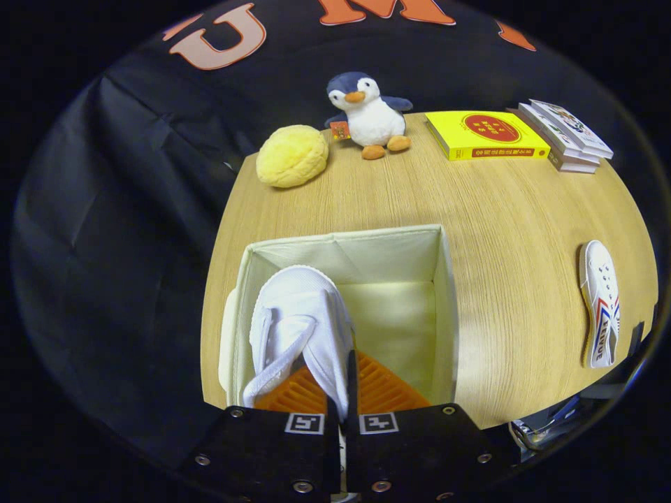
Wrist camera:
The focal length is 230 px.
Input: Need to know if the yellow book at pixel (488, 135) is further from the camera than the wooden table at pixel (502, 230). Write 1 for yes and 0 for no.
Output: 1
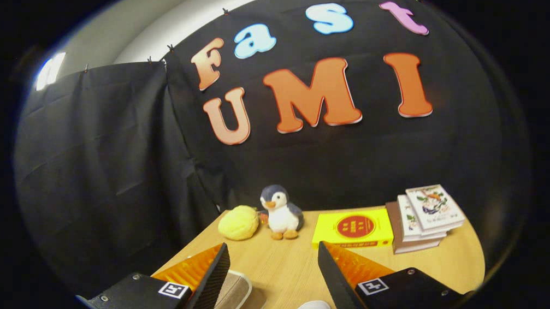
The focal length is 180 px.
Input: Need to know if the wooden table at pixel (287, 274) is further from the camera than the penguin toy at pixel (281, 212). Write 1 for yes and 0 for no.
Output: 0
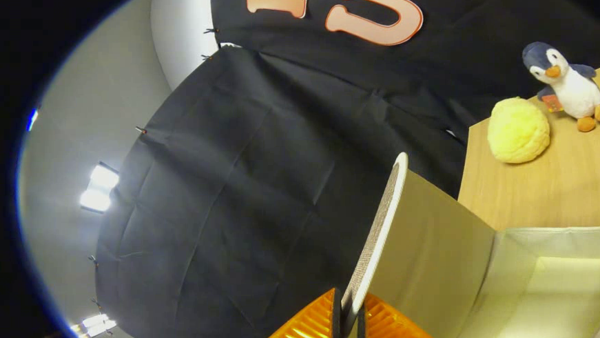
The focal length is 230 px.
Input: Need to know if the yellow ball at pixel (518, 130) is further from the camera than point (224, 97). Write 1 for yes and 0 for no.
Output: 0
